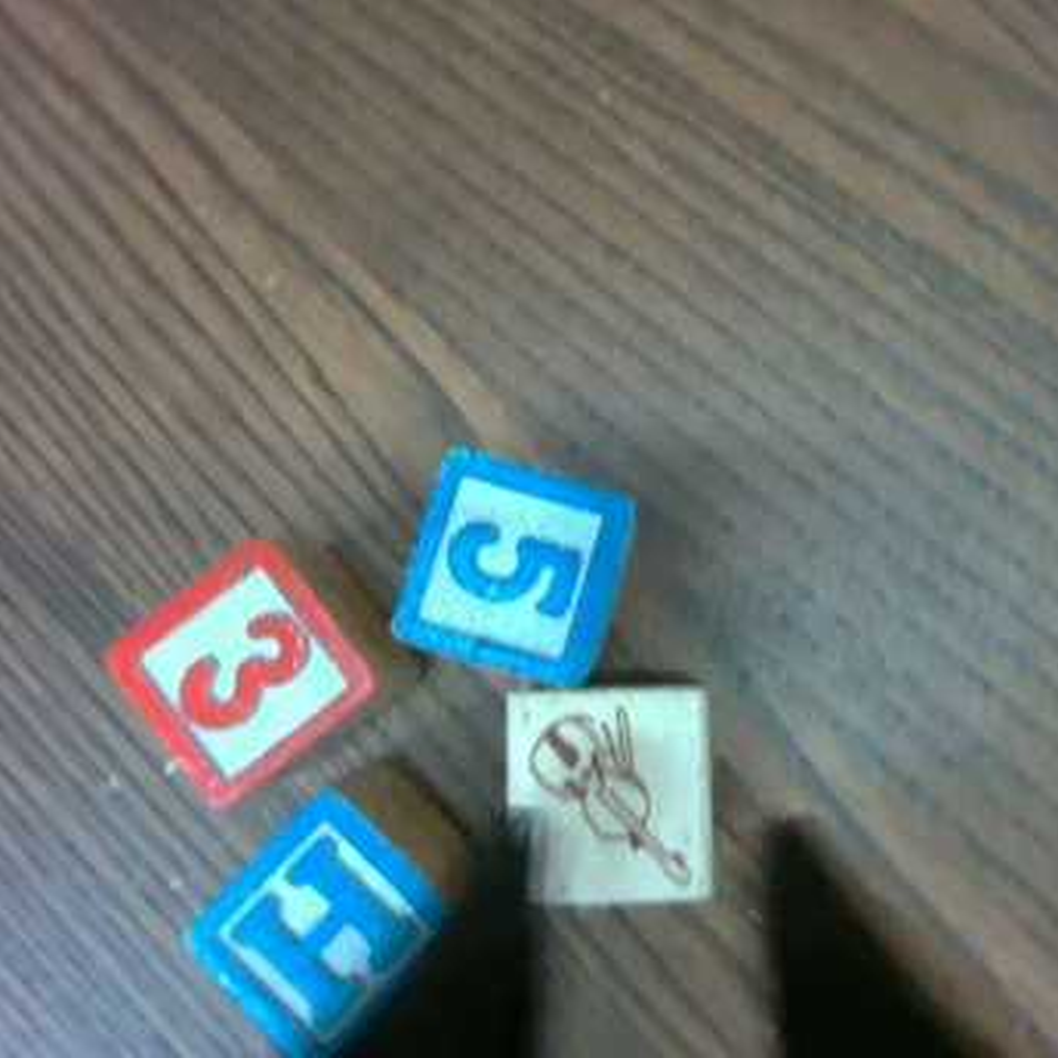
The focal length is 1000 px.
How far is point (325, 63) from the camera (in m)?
0.188
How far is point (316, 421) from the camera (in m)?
0.180
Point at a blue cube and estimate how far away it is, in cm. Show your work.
Pixel: (525, 532)
Edges: (418, 542), (611, 597)
Size in the image = sqrt((611 - 418)**2 + (597 - 542)**2) = 201 px
Physical size ~ 3.0 cm
Distance from the camera = focal length * physical size / size in the image = 1000 * 3.0 / 201 = 14.9 cm
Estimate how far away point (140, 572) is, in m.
0.175
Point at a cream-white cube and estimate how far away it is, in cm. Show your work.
Pixel: (609, 744)
Edges: (605, 688), (613, 904)
Size in the image = sqrt((613 - 605)**2 + (904 - 688)**2) = 216 px
Physical size ~ 3.0 cm
Distance from the camera = focal length * physical size / size in the image = 1000 * 3.0 / 216 = 13.9 cm
